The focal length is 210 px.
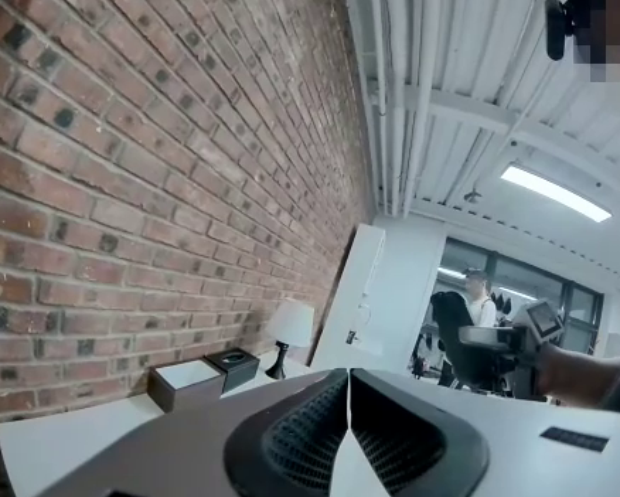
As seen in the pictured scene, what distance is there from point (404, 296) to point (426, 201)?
1566mm

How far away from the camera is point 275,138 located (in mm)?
764

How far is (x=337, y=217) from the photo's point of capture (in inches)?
65.53

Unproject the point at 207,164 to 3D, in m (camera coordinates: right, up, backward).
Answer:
(-0.286, 0.230, -0.558)

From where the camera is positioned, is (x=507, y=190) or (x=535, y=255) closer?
(x=507, y=190)

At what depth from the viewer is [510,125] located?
3.572ft

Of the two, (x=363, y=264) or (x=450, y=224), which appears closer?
(x=363, y=264)

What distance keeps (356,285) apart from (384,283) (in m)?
1.088

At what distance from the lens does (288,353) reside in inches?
56.64

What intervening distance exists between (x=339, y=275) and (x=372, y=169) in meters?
1.254

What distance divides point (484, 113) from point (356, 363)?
2439 millimetres

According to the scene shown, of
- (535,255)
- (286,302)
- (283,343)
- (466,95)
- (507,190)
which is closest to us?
(283,343)

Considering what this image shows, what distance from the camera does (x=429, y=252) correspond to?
112.16 inches

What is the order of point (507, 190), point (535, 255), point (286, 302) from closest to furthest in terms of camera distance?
point (286, 302) → point (507, 190) → point (535, 255)

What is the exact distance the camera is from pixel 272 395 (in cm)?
8.0

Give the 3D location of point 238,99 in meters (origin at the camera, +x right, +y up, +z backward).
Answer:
(-0.222, 0.438, -0.564)

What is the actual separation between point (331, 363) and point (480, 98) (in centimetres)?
271.3

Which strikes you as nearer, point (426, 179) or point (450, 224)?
point (426, 179)

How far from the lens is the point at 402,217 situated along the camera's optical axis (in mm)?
3012

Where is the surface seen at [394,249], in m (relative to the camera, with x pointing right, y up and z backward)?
(1.238, -0.013, -2.982)

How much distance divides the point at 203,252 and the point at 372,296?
2613 millimetres

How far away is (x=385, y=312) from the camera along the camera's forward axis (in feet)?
9.017

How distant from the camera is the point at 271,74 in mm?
622
